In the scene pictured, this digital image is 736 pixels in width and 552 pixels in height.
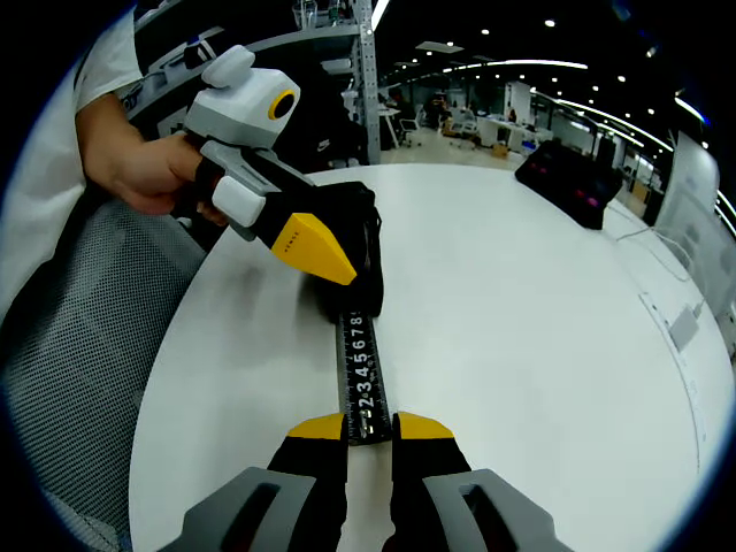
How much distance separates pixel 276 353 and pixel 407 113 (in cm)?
503.6

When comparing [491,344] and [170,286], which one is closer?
[491,344]

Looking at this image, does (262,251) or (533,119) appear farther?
(533,119)

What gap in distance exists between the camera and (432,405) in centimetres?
13.6

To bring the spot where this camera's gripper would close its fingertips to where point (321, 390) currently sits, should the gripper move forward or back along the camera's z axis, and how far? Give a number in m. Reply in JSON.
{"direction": "forward", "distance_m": 0.024}

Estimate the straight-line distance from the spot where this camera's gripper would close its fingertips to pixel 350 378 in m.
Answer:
0.023

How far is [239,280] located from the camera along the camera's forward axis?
24.0 centimetres

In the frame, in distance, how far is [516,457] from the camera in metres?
0.102

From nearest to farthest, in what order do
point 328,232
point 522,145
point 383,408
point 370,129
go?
point 383,408 → point 328,232 → point 370,129 → point 522,145

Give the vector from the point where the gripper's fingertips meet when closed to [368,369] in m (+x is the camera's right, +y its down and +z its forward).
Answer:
(-0.005, -0.015, 0.017)

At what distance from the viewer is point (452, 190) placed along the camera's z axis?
0.376 meters

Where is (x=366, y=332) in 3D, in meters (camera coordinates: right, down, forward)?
(-0.003, 0.028, 0.163)

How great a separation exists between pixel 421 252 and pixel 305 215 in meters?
0.151

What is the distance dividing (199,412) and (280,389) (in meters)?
0.071

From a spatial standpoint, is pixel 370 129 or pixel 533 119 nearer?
pixel 370 129

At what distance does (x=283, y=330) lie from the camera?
0.188m

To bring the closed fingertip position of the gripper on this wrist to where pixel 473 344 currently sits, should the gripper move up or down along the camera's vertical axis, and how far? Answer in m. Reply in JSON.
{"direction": "up", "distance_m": 0.023}

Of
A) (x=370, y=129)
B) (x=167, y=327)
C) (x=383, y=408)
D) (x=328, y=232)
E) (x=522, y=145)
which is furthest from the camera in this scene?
(x=522, y=145)

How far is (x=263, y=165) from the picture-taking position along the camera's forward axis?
0.161 meters

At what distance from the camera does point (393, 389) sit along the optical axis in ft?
0.485

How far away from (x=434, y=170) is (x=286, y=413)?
50.1 cm

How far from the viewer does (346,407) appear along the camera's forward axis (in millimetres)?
117

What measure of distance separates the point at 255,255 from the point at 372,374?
21.4cm

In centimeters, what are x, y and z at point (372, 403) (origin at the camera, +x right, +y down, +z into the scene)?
(0.1, 5.7, 11.6)

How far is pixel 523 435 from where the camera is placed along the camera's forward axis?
0.364 ft

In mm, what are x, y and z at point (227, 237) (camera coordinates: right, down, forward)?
(-216, -82, 317)

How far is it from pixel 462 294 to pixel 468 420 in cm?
11.0
